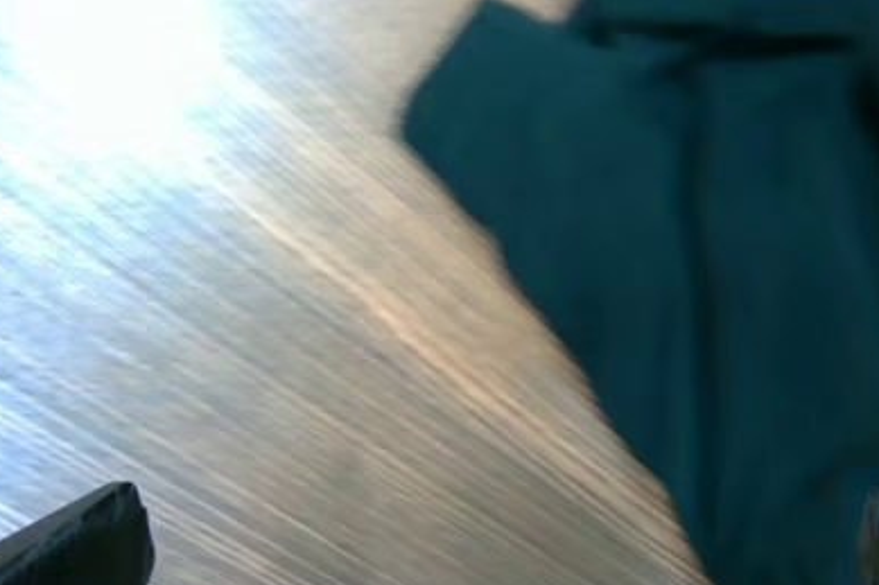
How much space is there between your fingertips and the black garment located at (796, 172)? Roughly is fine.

0.20 metres.

